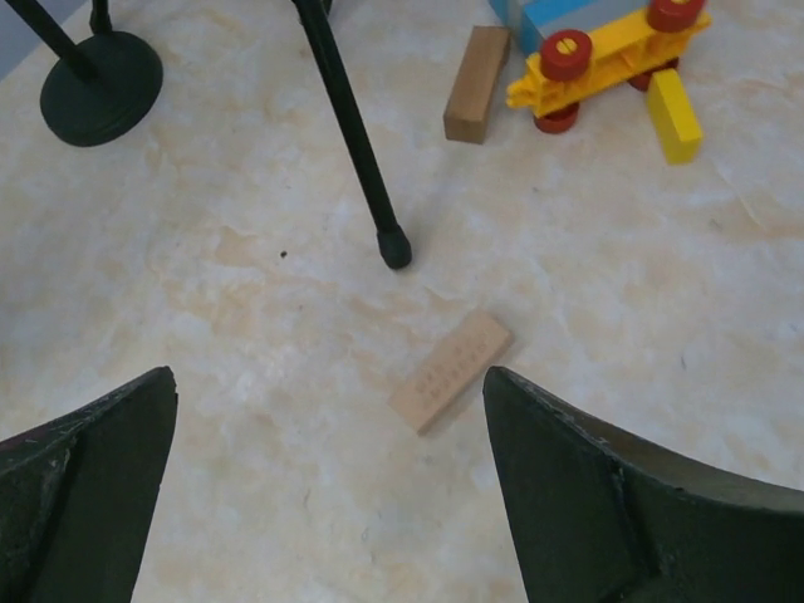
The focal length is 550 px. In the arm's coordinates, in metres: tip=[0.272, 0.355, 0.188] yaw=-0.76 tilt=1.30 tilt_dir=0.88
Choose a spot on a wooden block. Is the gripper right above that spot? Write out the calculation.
Wooden block: pixel (450, 372)
Going straight down, the gripper lands at: (408, 465)
Error right in the image ≈ 0.027 m
Error up in the image ≈ 0.047 m
Image right, in the arm's axes = (cos(yaw), sin(yaw)) = (cos(-0.76), sin(-0.76)) = (0.725, -0.689)
Image up, in the arm's axes = (-sin(yaw), cos(yaw)) = (0.689, 0.725)
Move = error right × image right + error up × image up = 0.027 × (0.725, -0.689) + 0.047 × (0.689, 0.725) = (0.052, 0.015) m
Goal = tip + move = (0.272, 0.355) + (0.052, 0.015) = (0.324, 0.370) m
Distance to move = √(0.052² + 0.015²) = 0.054 m
Lined up (within 0.02 m)? 0.054 ≥ 0.02, so no
